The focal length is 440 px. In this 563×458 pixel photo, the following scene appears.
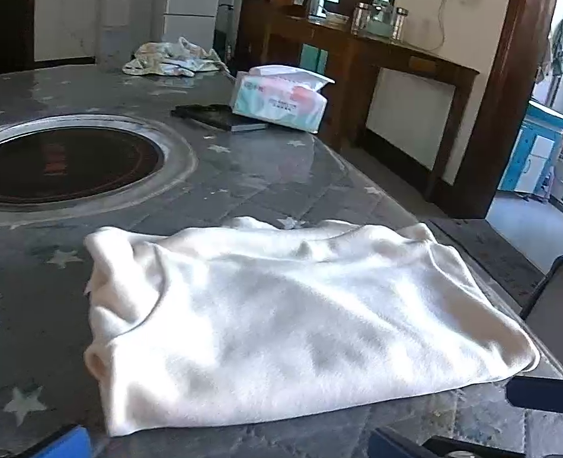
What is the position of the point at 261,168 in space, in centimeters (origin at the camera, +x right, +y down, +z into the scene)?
(-2.1, -6.7, 48.0)

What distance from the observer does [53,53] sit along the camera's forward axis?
11.993 feet

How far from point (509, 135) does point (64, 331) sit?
233.7 cm

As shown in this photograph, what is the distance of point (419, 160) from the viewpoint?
239.7cm

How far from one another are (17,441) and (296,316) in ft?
0.527

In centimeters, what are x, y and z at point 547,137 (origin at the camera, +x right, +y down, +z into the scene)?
(180.0, -70.9, 256.0)

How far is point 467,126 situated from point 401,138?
0.501m

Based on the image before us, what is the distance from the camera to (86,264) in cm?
28.4

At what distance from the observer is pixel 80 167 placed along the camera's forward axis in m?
0.425

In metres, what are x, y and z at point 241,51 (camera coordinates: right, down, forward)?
(-0.347, -1.786, 4.134)

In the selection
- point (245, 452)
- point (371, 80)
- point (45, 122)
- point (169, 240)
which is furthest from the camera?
point (371, 80)

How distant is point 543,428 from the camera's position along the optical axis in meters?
0.232

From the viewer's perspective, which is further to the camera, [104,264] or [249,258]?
[249,258]

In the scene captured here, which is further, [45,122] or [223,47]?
[223,47]

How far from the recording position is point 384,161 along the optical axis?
266.0 centimetres

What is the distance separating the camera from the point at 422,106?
2.330m

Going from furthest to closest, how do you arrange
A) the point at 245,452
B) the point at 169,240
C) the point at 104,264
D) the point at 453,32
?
the point at 453,32 > the point at 169,240 > the point at 104,264 > the point at 245,452

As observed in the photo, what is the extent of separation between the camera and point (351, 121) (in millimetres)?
2776

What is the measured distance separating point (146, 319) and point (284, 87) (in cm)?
45.0

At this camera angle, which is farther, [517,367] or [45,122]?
[45,122]

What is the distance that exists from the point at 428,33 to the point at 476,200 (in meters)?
0.950

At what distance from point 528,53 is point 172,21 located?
115.95 inches

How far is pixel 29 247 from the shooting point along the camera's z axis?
28.9 cm
